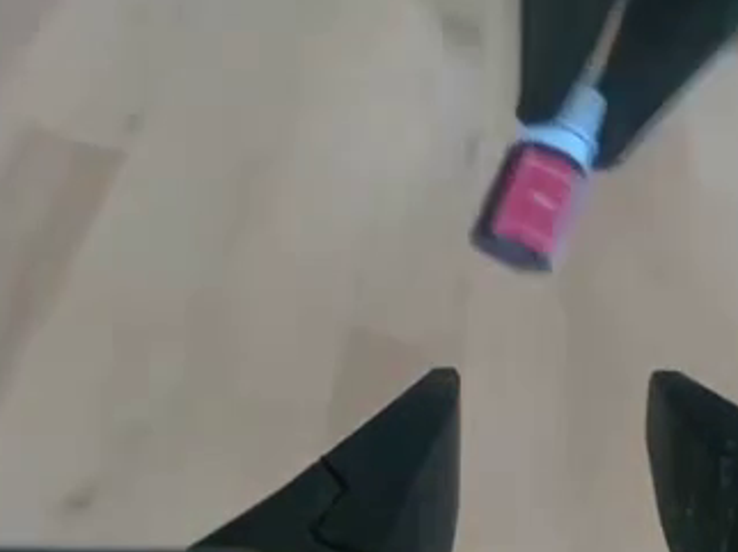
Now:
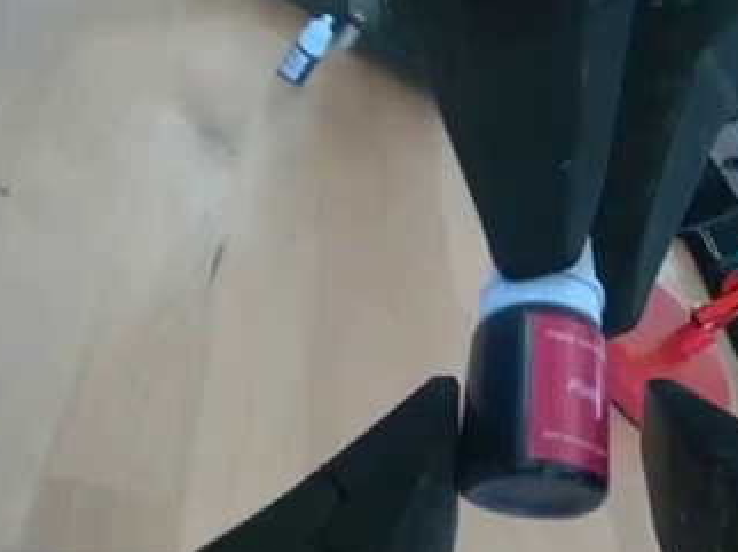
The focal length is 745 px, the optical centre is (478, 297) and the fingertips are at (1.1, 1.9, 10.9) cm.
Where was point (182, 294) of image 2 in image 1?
[443, 181]
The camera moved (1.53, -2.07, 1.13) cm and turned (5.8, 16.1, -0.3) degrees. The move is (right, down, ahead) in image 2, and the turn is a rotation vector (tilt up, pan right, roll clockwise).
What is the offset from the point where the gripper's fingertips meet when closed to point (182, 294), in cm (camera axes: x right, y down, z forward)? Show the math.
In image 1: (443, 181)
Lens distortion: small
Without the rotation = (443, 181) rotated by (-5.8, -16.1, 0.3) degrees = (226, 253)
Disparity in x = 226 − 182 = 44 px
Pixels from centre = 226 − 478 = -252 px
Depth = (focal length × move right − pixels from centre × move ahead) / disparity = (745 × 1.53 − (-252) × 1.13) / 44 = (1139.85 − (-284.76)) / 44 = 1424.61 / 44 = 32.4 cm
Right of the camera = (x − centre x) × depth / focal length = (182 − 478) × 32.4 / 745 = -12.9 cm
Down from the camera = (y − centre y) × depth / focal length = (294 − 297) × 32.4 / 745 = -0.1 cm
Offset = (right, down, depth) − fingertips = (-12.9, -0.1, 32.4) − (1.1, 1.9, 10.9) = (-14.0, -2.0, 21.5) cm
Between the fingers? no
